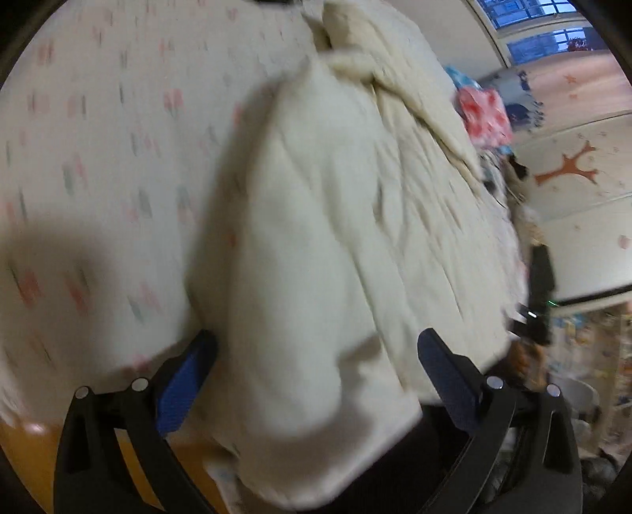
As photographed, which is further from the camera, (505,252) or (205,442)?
(505,252)

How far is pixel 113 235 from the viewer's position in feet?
0.223

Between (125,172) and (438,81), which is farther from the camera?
(438,81)

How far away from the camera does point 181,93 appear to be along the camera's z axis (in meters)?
0.101

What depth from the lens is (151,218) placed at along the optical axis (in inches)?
3.25

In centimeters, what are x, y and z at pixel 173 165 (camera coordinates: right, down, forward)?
(-6.7, -4.6, 9.2)

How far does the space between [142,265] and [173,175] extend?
0.043 meters

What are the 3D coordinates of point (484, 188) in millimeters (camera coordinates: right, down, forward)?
(628, -282, 722)

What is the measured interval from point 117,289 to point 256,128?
4.68 inches

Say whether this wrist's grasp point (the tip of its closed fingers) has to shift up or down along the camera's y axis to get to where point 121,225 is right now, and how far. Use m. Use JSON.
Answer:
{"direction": "up", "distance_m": 0.050}

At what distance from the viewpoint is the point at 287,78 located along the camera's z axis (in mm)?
159

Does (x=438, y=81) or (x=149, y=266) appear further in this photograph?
(x=438, y=81)

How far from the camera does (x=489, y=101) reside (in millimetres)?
740

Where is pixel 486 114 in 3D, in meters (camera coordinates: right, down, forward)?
(0.738, -0.651, 0.711)

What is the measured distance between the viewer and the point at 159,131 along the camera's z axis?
0.293 feet

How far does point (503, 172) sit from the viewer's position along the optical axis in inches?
35.19

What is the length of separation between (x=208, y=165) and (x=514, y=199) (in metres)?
1.281

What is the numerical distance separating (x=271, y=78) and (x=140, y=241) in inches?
6.12

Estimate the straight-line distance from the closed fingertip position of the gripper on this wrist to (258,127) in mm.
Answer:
125

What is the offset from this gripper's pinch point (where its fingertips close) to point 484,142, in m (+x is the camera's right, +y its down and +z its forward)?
(0.739, -0.567, 0.646)

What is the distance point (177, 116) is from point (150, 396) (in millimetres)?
132

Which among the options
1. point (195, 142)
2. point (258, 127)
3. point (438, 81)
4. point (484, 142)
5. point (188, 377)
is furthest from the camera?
point (484, 142)

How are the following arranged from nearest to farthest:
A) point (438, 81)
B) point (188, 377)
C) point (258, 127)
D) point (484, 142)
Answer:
1. point (188, 377)
2. point (258, 127)
3. point (438, 81)
4. point (484, 142)

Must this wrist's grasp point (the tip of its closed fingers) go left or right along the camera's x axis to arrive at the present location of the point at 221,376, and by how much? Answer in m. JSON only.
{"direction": "left", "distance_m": 0.041}

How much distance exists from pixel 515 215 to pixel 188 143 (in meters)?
1.294

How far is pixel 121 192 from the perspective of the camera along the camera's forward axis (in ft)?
0.237

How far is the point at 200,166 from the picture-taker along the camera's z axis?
10.2 centimetres
